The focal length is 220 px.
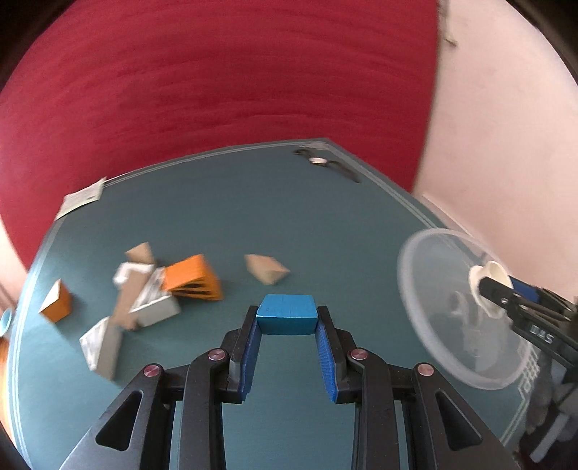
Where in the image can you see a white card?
(81, 197)

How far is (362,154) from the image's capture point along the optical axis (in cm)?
65.8

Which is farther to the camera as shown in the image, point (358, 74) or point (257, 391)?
point (358, 74)

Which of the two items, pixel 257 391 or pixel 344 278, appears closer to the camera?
pixel 257 391

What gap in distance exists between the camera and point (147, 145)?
0.427 metres

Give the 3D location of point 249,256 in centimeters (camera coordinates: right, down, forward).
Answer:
(-4.4, 0.4, 24.1)

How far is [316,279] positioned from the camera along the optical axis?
8.83 inches

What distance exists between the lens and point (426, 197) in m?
0.853

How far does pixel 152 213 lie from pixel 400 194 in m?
0.430

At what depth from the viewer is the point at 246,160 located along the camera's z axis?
44.2cm

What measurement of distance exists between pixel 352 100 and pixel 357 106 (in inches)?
1.06

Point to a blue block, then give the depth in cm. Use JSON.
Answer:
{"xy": [287, 313], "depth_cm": 10.4}

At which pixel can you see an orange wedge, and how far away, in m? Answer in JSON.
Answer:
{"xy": [193, 277], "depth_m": 0.171}

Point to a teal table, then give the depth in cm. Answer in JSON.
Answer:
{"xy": [253, 217], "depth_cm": 29.6}

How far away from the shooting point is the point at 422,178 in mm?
848

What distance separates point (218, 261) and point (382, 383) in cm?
21.1

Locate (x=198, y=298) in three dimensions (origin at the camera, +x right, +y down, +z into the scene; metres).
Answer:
(-0.088, 0.044, 0.200)

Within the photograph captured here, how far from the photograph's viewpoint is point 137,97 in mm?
335

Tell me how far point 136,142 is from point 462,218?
113.0cm

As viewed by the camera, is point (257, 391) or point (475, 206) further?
point (475, 206)

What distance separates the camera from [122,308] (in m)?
0.159

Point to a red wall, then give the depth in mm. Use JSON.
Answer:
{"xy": [217, 72], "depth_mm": 377}
